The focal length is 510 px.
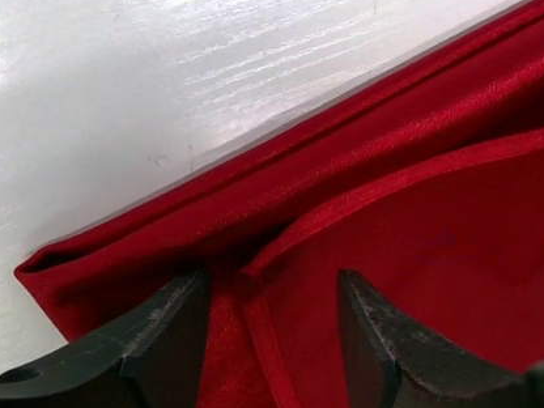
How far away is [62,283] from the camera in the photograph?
130 mm

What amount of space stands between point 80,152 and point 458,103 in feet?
0.350

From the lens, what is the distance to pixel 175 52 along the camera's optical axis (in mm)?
133

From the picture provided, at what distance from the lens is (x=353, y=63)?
152 mm

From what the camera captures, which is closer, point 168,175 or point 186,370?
point 186,370

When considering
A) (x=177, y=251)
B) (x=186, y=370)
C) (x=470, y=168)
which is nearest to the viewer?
(x=186, y=370)

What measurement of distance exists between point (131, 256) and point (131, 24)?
0.190 ft

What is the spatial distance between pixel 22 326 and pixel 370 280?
0.111 m

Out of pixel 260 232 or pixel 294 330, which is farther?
pixel 294 330

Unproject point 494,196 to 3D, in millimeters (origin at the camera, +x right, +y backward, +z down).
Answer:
(81, -183, -3)

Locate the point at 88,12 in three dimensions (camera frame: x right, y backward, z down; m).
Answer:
(-0.043, -0.123, -0.045)

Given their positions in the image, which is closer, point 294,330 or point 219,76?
point 219,76

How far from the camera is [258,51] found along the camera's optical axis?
0.462 feet

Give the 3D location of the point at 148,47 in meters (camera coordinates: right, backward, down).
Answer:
(-0.031, -0.130, -0.039)

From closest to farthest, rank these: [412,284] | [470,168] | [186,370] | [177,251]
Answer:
1. [186,370]
2. [177,251]
3. [470,168]
4. [412,284]

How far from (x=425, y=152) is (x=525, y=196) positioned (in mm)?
60

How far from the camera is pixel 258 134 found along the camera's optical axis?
14.9cm

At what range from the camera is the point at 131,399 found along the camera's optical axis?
0.257 ft

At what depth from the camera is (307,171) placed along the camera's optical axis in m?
0.142

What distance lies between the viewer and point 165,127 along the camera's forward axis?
0.454 ft

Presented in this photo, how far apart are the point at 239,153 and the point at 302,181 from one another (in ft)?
0.069

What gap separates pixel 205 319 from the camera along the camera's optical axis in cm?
14.2

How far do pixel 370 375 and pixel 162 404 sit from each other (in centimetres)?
3.9
